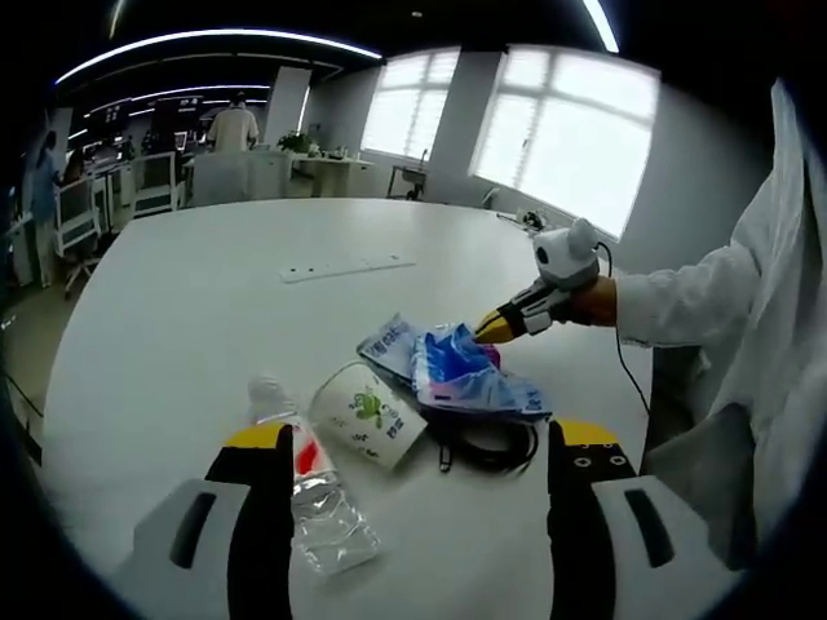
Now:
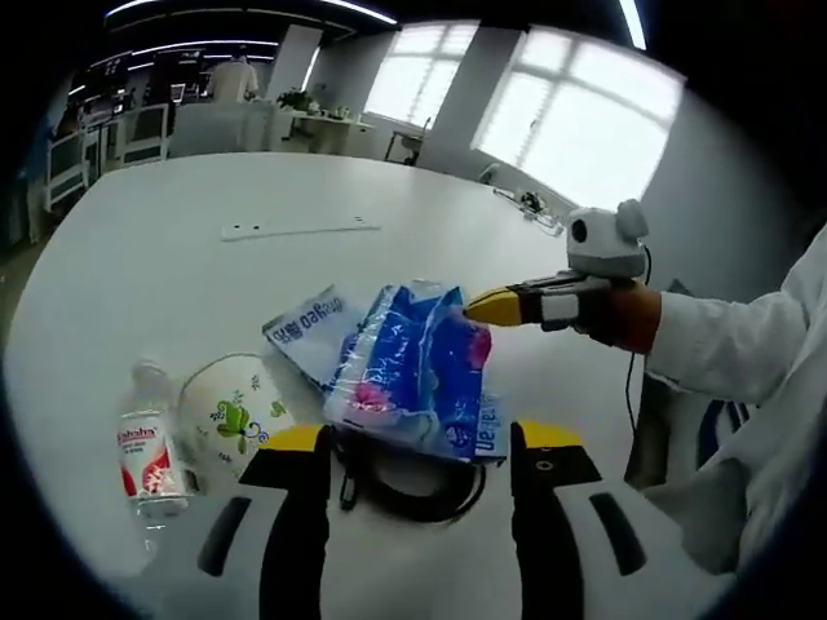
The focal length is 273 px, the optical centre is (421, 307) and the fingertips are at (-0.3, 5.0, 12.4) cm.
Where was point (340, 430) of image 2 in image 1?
[432, 413]
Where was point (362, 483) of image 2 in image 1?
[454, 449]
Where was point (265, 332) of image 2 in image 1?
[359, 351]
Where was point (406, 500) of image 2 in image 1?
[489, 456]
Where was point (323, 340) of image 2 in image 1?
[403, 353]
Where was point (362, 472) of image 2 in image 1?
[454, 440]
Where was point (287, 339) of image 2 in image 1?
[377, 354]
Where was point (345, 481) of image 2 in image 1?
[442, 448]
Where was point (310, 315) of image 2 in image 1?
[389, 336]
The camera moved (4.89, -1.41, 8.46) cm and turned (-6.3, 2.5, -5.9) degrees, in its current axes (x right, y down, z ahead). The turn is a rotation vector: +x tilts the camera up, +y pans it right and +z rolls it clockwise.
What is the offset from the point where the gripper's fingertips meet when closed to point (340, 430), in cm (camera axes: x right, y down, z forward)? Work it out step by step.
In image 1: (432, 413)
Lens distortion: too large to triangulate
Depth ~ 18.0 cm
Right of the camera ~ -5.9 cm
Down from the camera ~ 9.1 cm
From the fingertips = (right, down, depth) - fingertips = (-5.9, 9.1, 18.0) - (-0.3, 5.0, 12.4) = (-5.6, 4.1, 5.6) cm
Between the fingers? no
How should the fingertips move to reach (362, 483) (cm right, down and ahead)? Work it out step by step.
In image 1: (454, 449)
Lens distortion: too large to triangulate
Depth ~ 16.3 cm
Right of the camera ~ -4.2 cm
Down from the camera ~ 12.7 cm
From the fingertips = (right, down, depth) - fingertips = (-4.2, 12.7, 16.3) - (-0.3, 5.0, 12.4) = (-3.9, 7.7, 3.9) cm
Between the fingers? no
